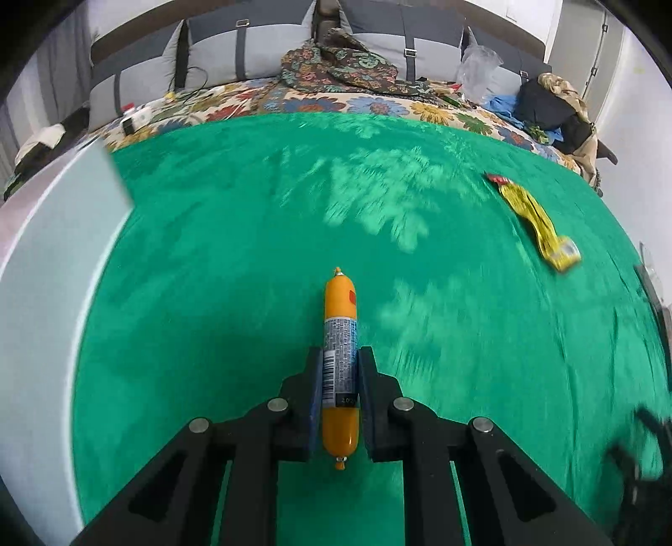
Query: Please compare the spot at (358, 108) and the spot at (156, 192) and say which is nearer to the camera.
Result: spot at (156, 192)
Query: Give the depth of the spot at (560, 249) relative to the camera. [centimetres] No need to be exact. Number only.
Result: 20
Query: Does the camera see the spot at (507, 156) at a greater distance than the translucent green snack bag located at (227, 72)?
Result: Not found
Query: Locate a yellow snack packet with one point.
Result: (534, 219)
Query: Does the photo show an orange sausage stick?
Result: Yes
